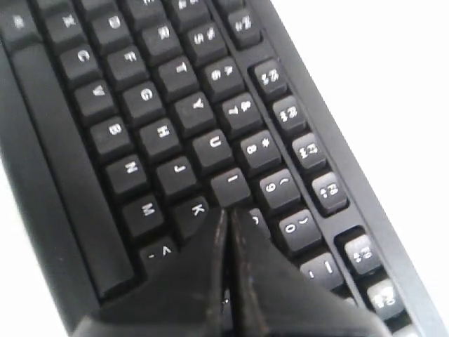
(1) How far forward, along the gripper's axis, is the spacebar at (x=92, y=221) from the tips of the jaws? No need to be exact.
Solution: 3 centimetres.
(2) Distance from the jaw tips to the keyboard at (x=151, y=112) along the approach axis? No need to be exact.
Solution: 5 centimetres.
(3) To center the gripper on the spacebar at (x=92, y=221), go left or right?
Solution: Left.
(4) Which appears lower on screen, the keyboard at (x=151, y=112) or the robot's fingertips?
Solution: The robot's fingertips.
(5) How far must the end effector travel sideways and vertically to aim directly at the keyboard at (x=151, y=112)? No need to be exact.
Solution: Left: 3 centimetres, up: 4 centimetres.
